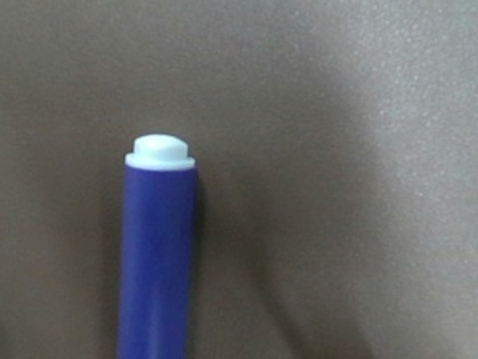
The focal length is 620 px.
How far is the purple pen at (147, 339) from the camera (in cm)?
14.1
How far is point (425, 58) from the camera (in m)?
0.133
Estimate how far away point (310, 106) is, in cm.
13.6
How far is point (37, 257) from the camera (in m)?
0.145
